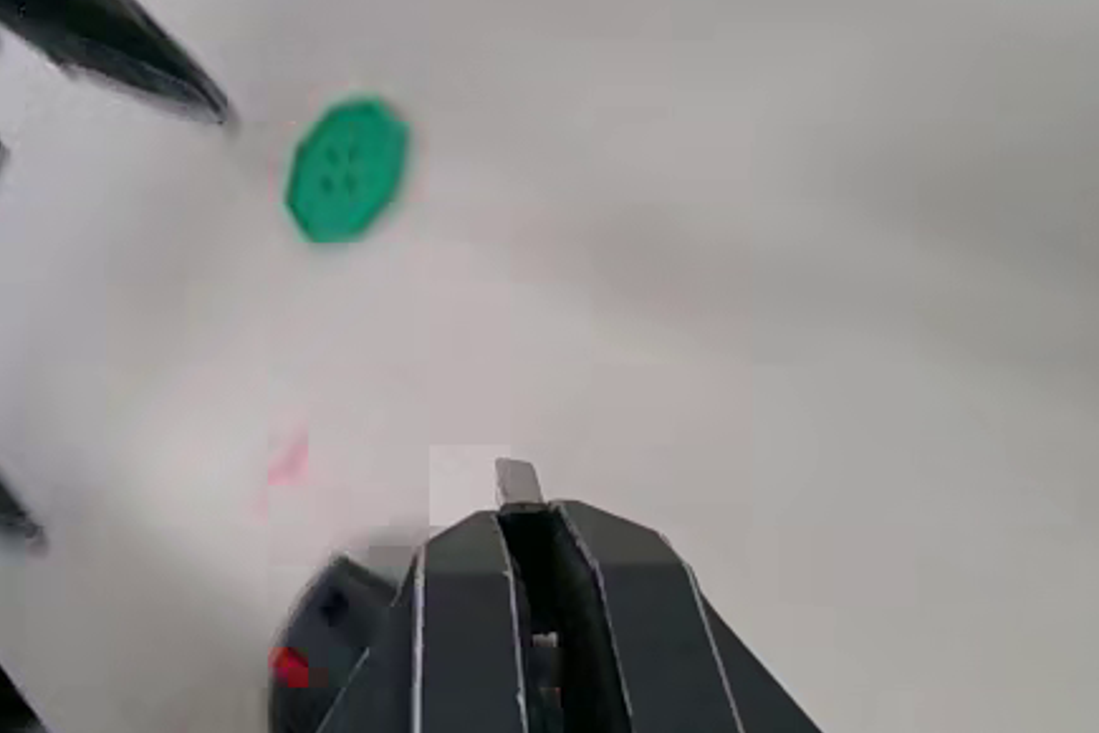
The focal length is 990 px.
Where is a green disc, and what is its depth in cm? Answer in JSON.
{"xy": [347, 168], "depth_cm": 30.9}
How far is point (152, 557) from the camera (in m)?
0.332
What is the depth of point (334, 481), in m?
0.288
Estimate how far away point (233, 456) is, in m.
0.318
